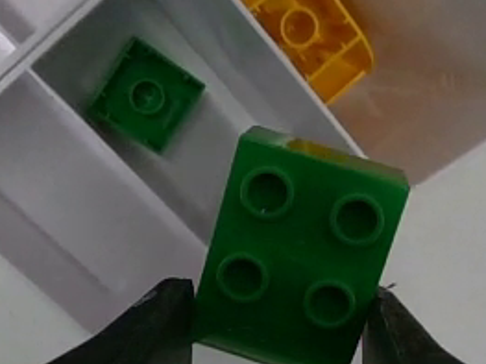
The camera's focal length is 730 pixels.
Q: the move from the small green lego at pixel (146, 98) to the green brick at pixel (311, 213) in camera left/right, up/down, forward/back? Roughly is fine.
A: Right 6 centimeters, down 4 centimeters, back 14 centimeters
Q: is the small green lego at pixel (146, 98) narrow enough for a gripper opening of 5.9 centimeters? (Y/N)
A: Y
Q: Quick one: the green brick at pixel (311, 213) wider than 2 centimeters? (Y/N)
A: Y
